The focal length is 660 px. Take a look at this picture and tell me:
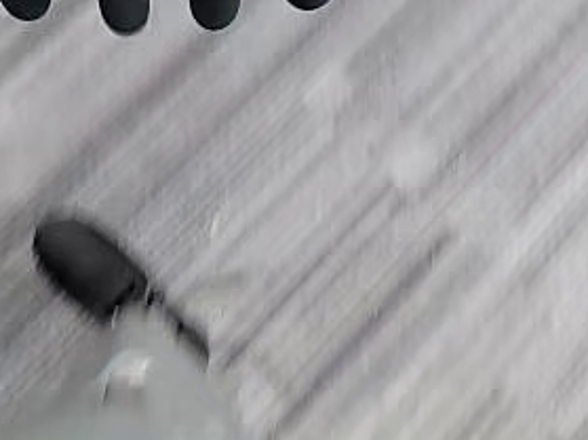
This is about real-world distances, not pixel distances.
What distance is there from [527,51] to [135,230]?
417mm

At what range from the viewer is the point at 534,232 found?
671 mm

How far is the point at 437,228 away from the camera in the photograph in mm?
646

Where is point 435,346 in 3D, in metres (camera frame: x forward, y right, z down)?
(0.631, 0.120, 0.111)

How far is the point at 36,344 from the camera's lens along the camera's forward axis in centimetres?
53.9

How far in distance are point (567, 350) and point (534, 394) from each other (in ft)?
0.17

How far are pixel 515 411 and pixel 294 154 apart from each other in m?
0.29

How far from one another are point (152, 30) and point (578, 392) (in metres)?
0.50

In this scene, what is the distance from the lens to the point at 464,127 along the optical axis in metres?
0.67

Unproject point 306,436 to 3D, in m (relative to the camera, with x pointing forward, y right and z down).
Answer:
(0.586, 0.008, 0.183)

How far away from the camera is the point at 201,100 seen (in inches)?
23.79

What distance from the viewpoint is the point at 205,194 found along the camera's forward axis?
59.3 cm

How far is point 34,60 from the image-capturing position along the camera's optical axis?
0.57 meters

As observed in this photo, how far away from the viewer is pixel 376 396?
609 mm

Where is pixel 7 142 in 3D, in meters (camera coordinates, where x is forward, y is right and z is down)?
(0.555, -0.253, -0.069)

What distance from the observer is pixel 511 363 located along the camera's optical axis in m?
0.65

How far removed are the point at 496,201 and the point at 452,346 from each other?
14.1 cm

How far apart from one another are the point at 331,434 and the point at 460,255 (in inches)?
7.83
